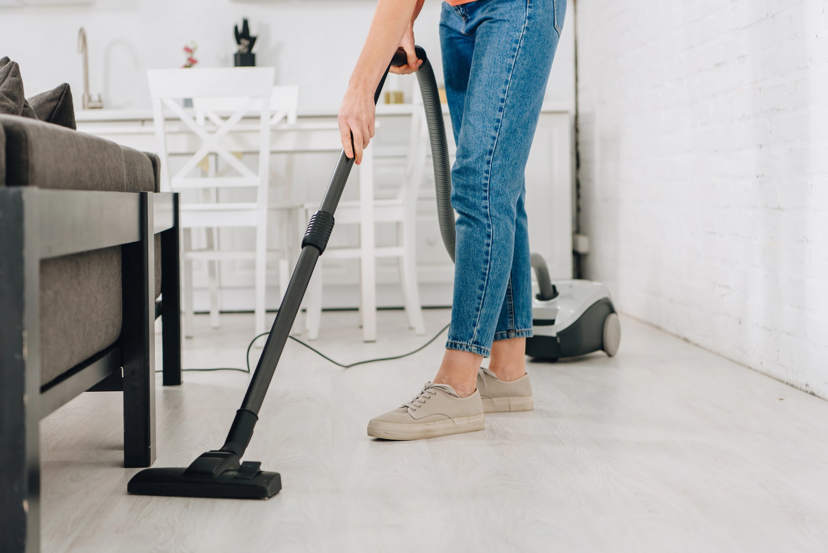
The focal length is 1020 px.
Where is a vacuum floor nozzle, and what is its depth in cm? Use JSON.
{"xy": [208, 483], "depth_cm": 186.2}
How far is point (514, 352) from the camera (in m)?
2.438
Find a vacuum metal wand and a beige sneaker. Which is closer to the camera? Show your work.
Vacuum metal wand: pixel (226, 460), depth ~ 187.9 cm
Beige sneaker: pixel (430, 416), depth ~ 221.3 cm
Depths: 187.9 < 221.3
Closer to the camera: vacuum metal wand
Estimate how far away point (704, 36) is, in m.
3.205
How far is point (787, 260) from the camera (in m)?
2.729
